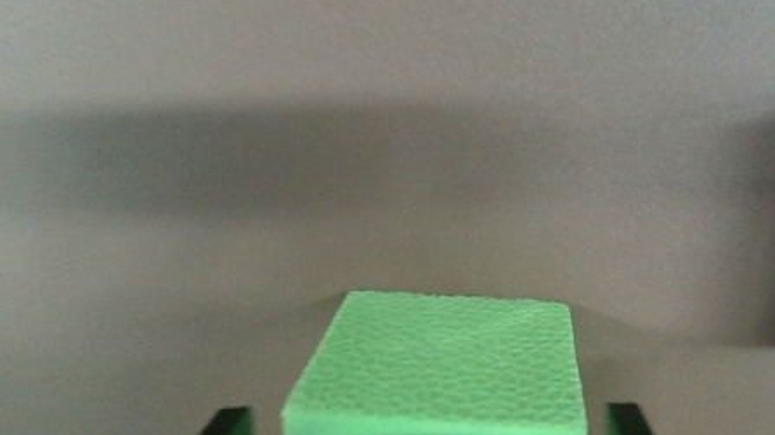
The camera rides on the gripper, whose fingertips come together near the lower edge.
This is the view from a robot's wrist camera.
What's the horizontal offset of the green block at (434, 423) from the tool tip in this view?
Right by 0.3 centimetres
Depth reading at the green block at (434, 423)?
12.5 centimetres
